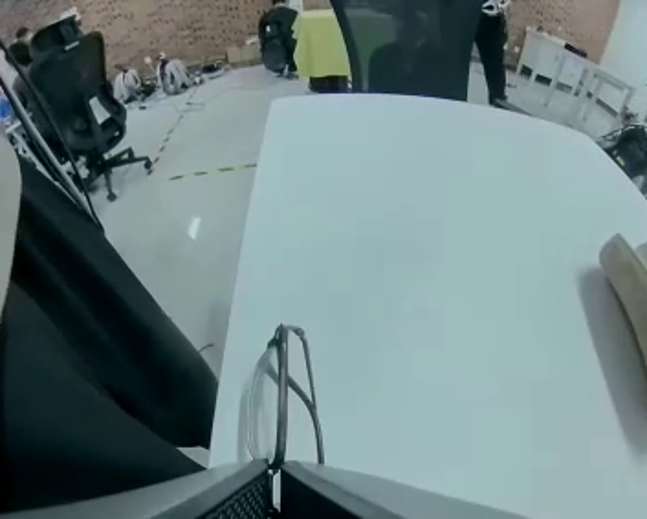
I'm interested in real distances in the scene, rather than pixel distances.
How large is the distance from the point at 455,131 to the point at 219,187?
1536 millimetres

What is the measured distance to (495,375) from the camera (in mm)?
161

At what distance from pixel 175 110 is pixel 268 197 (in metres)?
3.184

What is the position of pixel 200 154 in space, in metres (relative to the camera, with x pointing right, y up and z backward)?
(-0.868, 0.805, -1.937)

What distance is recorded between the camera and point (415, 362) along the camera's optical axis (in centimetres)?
16.6

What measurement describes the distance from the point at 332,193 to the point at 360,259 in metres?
0.083

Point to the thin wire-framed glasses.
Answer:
(285, 373)

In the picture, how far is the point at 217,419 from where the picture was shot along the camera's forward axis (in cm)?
13.7

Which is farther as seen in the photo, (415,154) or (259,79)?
(259,79)

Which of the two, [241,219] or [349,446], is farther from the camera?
[241,219]

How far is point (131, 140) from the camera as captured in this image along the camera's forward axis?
2270 millimetres

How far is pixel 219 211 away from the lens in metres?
1.503

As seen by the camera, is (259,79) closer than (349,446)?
No

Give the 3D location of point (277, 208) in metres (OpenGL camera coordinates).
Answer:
(-0.041, 0.047, -0.255)

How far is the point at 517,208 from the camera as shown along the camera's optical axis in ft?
0.892

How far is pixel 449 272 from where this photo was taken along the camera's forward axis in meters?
0.213

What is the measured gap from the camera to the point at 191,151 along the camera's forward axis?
78.25 inches

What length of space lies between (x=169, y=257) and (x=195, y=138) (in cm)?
133.3
